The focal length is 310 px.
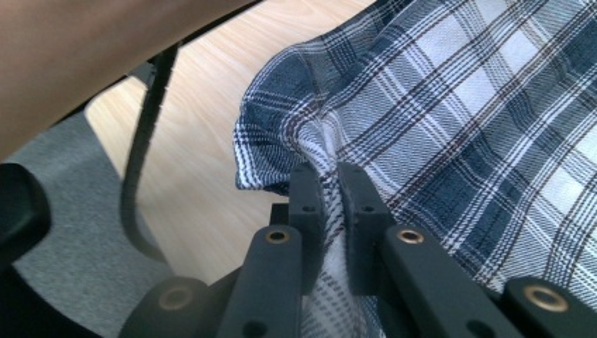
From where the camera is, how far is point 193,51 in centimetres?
32.7

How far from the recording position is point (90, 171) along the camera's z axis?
3.973 feet

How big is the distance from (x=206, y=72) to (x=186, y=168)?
0.11 m

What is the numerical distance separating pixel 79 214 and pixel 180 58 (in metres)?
1.05

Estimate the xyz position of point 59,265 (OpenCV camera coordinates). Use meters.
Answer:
(-0.774, 0.316, 0.987)

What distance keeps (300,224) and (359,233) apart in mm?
15

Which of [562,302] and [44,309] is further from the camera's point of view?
[44,309]

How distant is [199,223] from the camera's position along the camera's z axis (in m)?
0.21

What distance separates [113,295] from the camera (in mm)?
905

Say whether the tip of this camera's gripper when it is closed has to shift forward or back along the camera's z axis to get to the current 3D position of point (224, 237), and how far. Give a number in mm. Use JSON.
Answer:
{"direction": "forward", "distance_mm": 87}

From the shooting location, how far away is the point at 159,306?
52mm

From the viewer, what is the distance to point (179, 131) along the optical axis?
264 millimetres

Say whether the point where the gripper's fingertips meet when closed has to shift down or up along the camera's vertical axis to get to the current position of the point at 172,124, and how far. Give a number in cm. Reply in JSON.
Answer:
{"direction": "up", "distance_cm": 4.5}

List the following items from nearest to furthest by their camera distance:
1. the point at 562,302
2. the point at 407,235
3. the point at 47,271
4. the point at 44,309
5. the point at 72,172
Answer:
1. the point at 562,302
2. the point at 407,235
3. the point at 44,309
4. the point at 47,271
5. the point at 72,172

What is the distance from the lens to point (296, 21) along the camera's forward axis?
32.8 centimetres

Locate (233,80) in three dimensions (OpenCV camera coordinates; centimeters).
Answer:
(-6.1, -8.2, 28.7)

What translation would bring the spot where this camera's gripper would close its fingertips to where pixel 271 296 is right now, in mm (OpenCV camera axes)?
(-13, 15, -60)

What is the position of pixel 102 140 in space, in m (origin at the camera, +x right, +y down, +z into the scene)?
(-0.177, -0.026, 0.275)

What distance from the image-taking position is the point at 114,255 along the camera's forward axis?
0.98 metres

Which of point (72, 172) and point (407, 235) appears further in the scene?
point (72, 172)

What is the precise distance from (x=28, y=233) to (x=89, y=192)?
1.14 m

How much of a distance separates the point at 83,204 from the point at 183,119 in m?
1.10

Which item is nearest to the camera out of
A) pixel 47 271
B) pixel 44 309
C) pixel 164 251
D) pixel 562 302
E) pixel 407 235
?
pixel 562 302

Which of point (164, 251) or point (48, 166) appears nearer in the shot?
point (164, 251)

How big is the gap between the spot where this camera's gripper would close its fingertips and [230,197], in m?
0.12

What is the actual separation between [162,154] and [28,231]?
9.9cm

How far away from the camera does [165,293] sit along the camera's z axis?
0.181 feet
